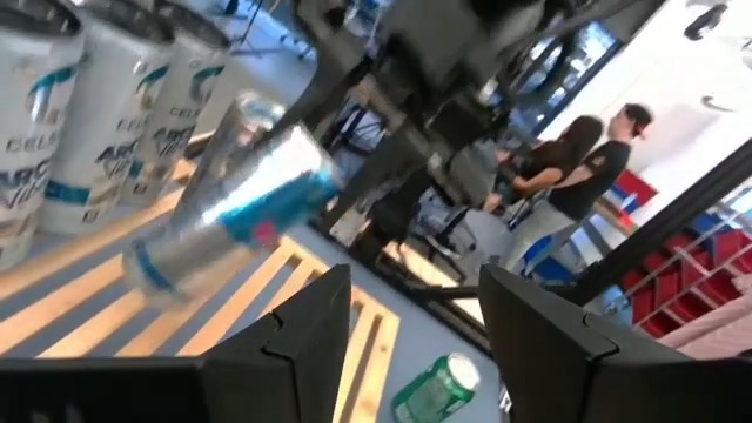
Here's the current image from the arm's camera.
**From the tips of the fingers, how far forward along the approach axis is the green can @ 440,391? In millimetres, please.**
282 mm

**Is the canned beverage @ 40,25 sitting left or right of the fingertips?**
Left

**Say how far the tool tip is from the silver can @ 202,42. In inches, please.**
9.2 in

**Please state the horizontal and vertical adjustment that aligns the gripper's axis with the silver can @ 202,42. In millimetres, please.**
Left by 129 mm, up by 77 mm

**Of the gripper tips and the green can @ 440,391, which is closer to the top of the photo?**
The gripper tips

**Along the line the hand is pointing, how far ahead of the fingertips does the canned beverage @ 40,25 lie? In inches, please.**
3.0 in

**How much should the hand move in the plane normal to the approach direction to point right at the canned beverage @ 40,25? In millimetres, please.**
Left by 151 mm, up by 76 mm

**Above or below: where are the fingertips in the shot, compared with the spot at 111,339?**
Above

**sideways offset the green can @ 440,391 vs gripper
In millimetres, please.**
Right by 66 mm

